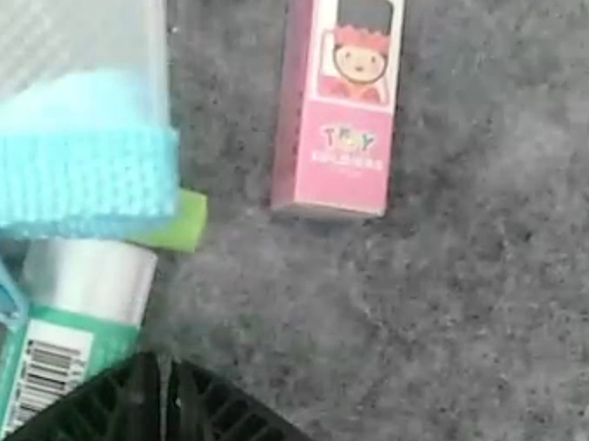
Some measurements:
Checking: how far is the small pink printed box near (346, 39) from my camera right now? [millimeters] 131 mm
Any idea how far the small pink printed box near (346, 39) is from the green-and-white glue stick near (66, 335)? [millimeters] 66 mm
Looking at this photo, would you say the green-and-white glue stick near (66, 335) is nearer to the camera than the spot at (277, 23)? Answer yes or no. yes
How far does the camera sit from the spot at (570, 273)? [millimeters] 157 mm
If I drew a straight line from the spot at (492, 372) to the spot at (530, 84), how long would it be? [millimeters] 56 mm
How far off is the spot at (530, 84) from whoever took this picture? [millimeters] 159 mm
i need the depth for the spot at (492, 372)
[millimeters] 150 mm
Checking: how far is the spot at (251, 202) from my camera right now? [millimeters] 141 mm
